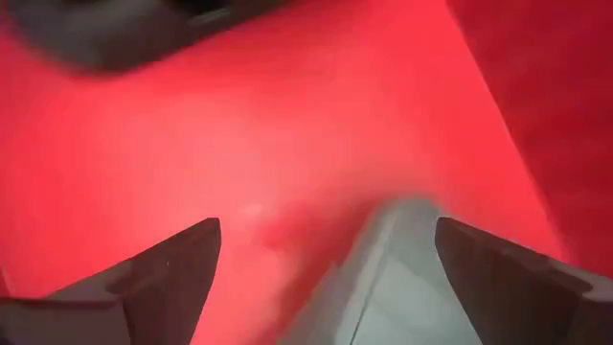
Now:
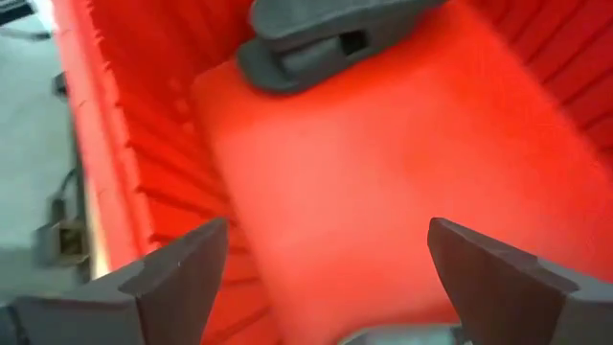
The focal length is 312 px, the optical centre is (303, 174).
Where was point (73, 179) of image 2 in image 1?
out of view
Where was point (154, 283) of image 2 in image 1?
on the gripper
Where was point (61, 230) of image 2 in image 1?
out of view
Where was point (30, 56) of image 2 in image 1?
out of view
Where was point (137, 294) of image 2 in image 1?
on the gripper
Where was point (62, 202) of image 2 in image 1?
out of view
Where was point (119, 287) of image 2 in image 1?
on the gripper
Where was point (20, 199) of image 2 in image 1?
out of view
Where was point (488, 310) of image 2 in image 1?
on the gripper
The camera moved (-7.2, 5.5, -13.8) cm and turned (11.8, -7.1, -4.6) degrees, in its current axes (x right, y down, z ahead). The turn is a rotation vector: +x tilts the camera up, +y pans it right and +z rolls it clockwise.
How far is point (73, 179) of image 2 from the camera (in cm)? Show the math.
Same point in image 1: out of view, so can't triangulate
Depth ~ 41.8 cm
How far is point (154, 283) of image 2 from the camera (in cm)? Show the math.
Same point in image 1: it moves with the camera, so can't triangulate
Depth ~ 6.2 cm
